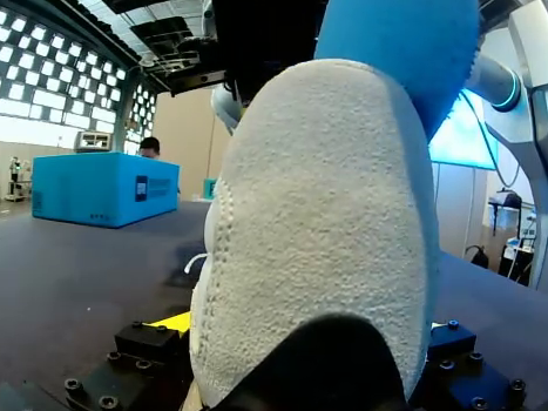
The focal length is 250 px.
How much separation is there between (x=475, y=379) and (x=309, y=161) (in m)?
0.090

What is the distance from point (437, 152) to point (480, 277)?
5.724 ft

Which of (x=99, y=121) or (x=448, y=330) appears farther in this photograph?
(x=99, y=121)

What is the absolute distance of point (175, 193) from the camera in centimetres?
73.1

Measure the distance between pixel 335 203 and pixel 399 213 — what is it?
0.018 meters

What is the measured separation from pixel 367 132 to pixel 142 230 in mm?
442

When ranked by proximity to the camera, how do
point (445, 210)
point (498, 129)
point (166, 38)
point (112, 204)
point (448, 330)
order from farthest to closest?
point (166, 38) > point (445, 210) > point (498, 129) > point (112, 204) > point (448, 330)

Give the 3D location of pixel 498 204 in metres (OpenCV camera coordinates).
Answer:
(2.461, -0.043, 1.913)

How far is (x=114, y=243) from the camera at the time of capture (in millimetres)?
309

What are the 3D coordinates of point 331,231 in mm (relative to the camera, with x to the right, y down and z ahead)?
(14, 6, 59)

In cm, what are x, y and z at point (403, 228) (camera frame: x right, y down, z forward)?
(3.3, 0.6, 5.8)

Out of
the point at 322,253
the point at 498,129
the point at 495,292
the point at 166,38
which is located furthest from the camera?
the point at 166,38

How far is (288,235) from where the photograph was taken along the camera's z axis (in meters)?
0.061

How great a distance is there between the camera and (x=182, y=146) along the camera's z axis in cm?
243.1

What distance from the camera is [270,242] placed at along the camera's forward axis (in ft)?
0.202

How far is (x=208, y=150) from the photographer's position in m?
2.406

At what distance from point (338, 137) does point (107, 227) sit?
477mm

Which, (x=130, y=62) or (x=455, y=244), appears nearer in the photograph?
(x=455, y=244)

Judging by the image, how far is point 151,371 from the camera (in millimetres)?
63

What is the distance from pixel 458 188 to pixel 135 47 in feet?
22.997

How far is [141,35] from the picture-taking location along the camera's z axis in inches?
164.04

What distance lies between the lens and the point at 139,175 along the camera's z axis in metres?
0.478

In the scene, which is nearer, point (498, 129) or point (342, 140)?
point (342, 140)
